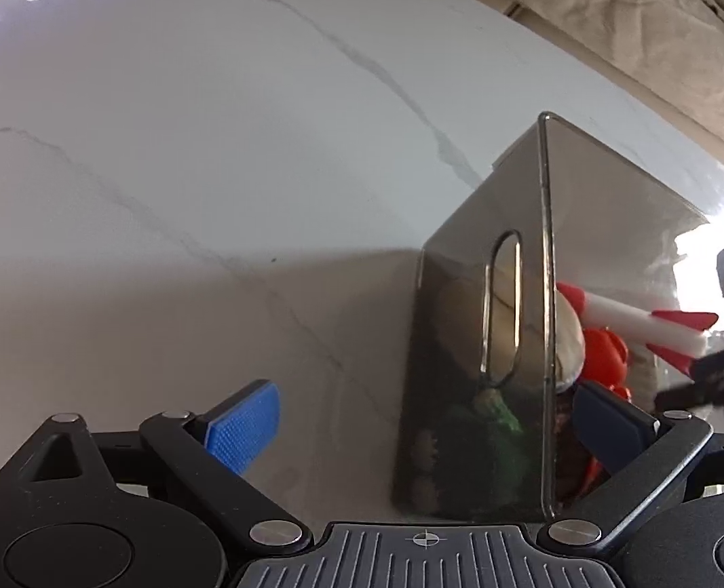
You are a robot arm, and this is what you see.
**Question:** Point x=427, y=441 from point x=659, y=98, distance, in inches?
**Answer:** Close to 43.6 inches.

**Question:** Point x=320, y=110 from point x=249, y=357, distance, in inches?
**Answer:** Close to 7.8 inches.

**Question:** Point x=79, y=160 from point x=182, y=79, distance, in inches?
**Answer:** Close to 3.9 inches.

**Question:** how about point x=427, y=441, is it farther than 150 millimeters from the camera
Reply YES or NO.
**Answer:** YES

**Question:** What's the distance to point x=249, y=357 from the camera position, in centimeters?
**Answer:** It's about 28.1 centimeters away.

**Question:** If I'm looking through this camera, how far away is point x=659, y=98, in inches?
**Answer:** Maybe 38.4 inches.

